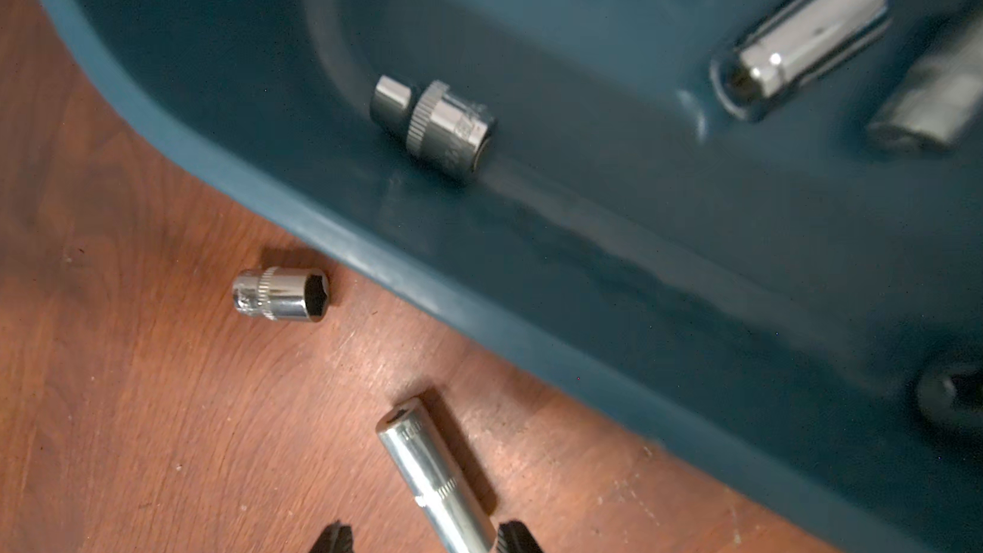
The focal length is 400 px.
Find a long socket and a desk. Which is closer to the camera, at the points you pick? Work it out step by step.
Long socket: at (434, 484), depth ≈ 11.9 cm
Desk: at (121, 464), depth ≈ 17.2 cm
Comparison: 11.9 < 17.2
Closer: long socket
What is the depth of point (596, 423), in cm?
11.8
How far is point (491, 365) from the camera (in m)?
0.121
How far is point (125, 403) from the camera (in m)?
0.163
